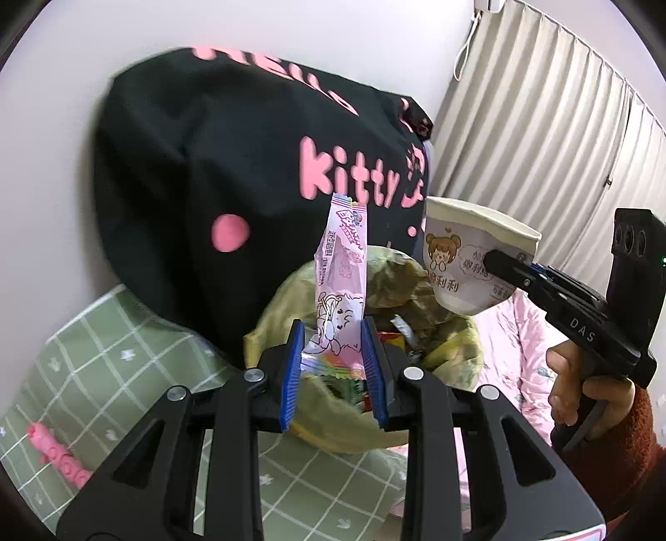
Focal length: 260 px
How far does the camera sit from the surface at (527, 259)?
143 mm.
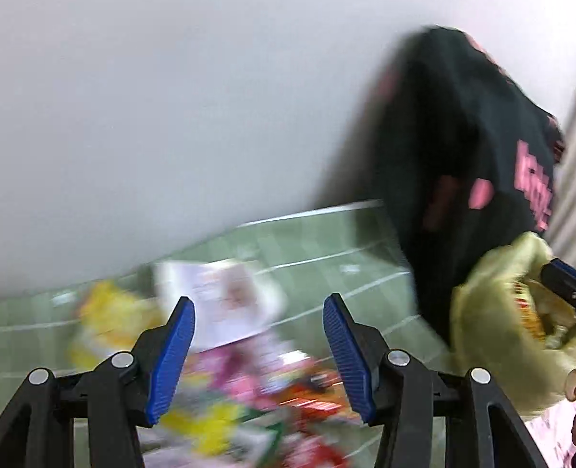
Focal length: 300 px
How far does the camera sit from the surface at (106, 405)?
53 mm.
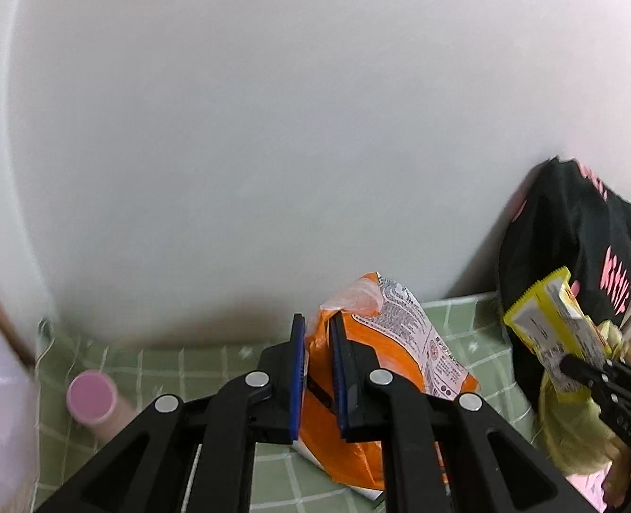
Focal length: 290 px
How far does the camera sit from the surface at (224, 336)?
307 mm.
